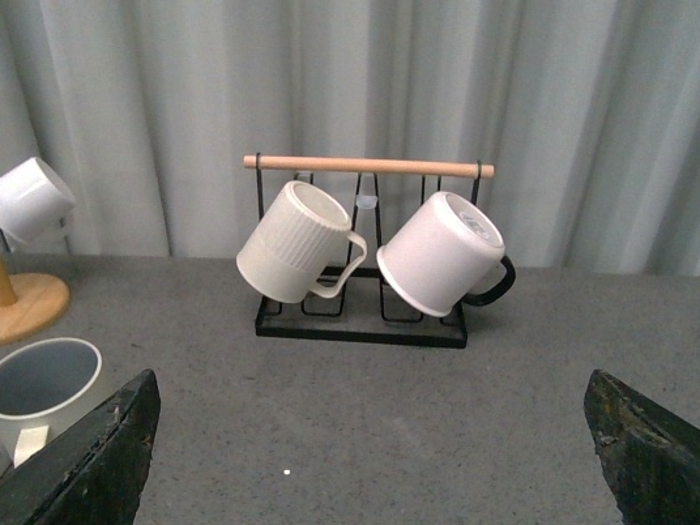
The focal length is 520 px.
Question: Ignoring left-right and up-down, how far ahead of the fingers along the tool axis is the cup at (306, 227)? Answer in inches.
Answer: 13.8 inches.

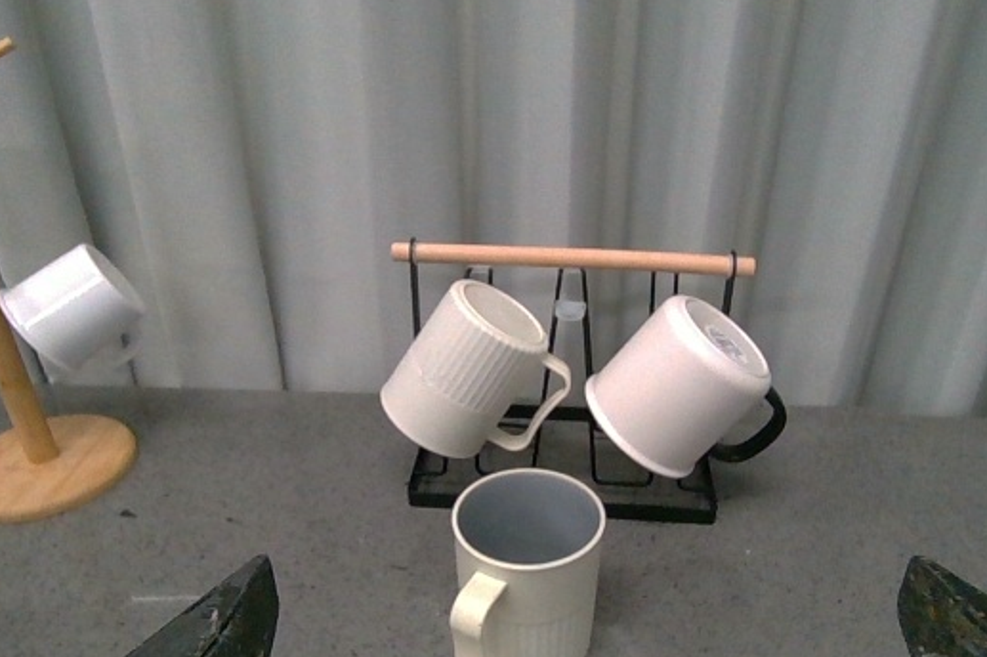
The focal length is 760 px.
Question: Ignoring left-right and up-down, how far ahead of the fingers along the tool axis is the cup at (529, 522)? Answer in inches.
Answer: 11.2 inches.

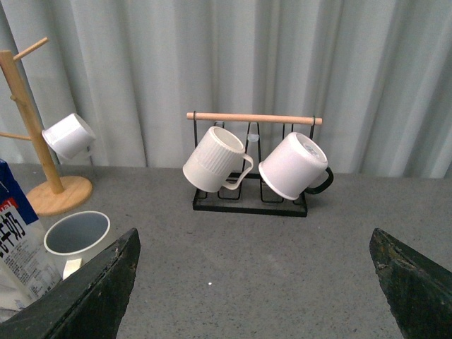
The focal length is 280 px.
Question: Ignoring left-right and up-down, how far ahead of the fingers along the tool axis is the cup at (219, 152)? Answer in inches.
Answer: 13.8 inches.

